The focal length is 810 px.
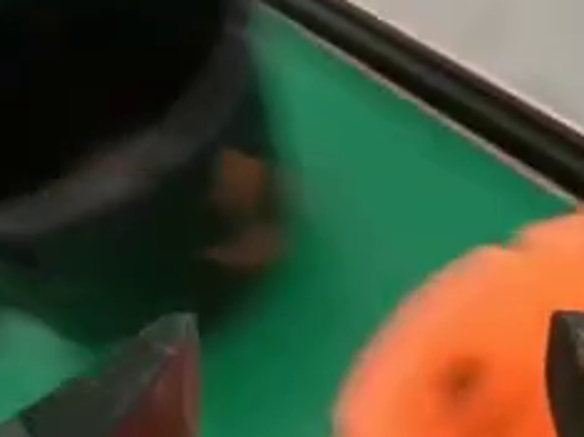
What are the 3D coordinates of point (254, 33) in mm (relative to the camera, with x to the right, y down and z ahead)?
(-14, -69, 299)

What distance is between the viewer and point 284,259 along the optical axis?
0.40 meters

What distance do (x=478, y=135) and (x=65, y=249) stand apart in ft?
0.72

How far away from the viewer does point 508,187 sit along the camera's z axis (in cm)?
39.1

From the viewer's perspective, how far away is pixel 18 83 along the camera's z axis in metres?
0.40

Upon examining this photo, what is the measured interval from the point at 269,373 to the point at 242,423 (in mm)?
25

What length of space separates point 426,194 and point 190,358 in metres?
0.31

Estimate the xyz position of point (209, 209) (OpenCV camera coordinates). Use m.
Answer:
(-0.031, -0.003, 0.309)

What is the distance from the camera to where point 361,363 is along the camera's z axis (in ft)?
1.16

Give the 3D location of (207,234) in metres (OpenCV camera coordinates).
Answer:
(-0.033, 0.006, 0.317)

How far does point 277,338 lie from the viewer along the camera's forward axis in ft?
1.22

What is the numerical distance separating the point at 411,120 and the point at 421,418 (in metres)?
0.23

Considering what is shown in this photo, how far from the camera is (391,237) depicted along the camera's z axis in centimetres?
39.0

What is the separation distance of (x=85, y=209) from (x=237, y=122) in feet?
0.21

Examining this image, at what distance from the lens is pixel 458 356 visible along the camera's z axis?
0.23 metres

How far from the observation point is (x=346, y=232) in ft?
1.30

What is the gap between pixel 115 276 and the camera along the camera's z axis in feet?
1.02

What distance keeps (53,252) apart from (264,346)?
11.9 cm
